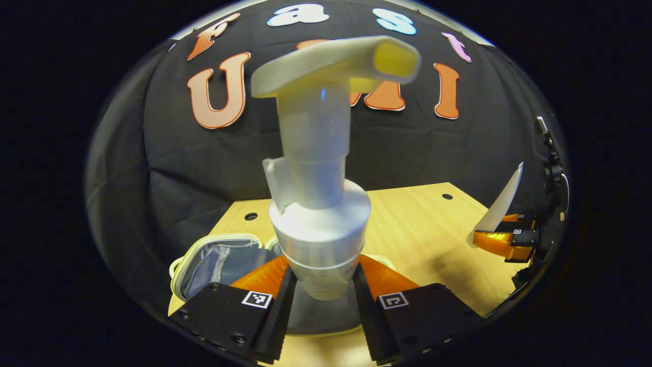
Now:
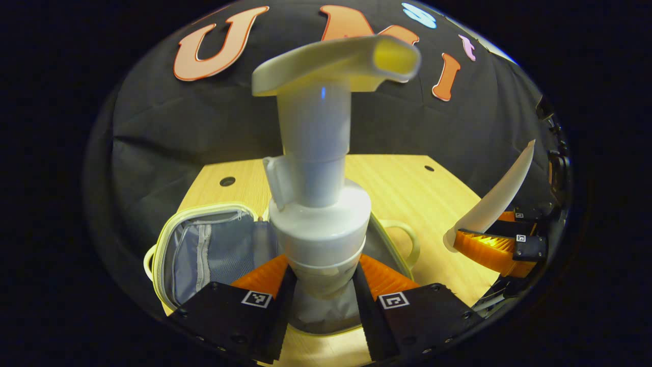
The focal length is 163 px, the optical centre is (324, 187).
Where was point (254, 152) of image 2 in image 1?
hidden
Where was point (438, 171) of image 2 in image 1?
[457, 197]
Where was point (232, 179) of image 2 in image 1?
[255, 215]
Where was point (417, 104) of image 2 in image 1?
[423, 130]
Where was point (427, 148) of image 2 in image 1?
[445, 175]
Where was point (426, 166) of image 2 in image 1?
[444, 194]
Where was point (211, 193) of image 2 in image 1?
[237, 224]
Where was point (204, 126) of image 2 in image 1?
[230, 168]
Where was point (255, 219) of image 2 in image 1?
[260, 247]
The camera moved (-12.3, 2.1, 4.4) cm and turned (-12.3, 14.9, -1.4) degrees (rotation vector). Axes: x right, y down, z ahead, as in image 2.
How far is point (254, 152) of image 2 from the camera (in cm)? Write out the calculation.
In image 1: hidden, so can't triangulate
Depth ≈ 55.2 cm
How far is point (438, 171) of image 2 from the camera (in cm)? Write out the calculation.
In image 1: (457, 197)
Lens distortion: too large to triangulate
Depth ≈ 67.0 cm
